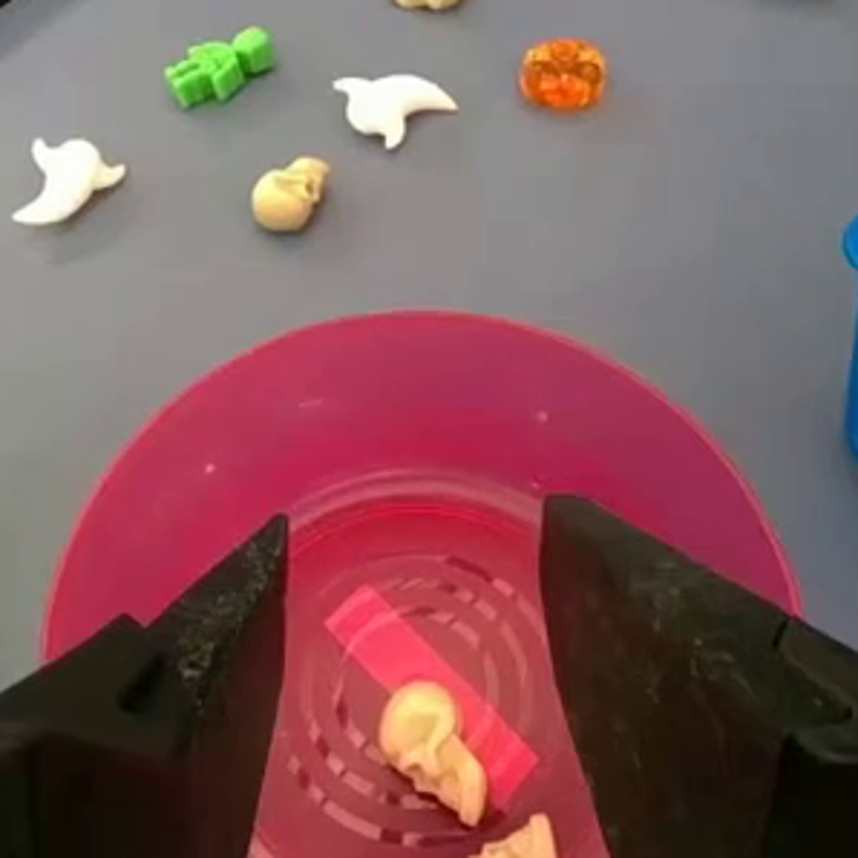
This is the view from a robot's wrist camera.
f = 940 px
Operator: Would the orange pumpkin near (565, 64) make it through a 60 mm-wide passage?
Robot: Yes
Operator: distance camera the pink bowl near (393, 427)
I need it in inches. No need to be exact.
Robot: Somewhere near 8 in.
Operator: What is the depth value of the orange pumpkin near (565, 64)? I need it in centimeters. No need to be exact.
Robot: Close to 27 cm.
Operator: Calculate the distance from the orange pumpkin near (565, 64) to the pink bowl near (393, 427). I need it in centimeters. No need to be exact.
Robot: Around 14 cm.
